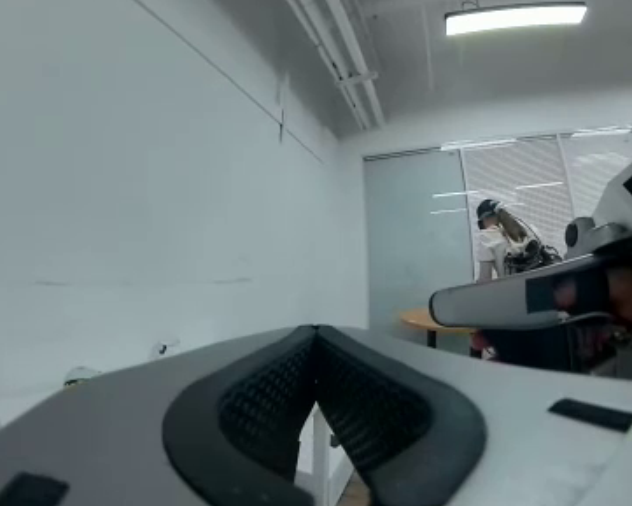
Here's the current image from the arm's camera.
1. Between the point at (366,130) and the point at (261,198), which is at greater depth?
The point at (366,130)
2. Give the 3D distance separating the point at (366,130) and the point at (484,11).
Approximately 1.72 m
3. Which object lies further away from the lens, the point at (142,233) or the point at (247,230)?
The point at (247,230)
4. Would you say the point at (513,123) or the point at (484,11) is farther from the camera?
The point at (513,123)
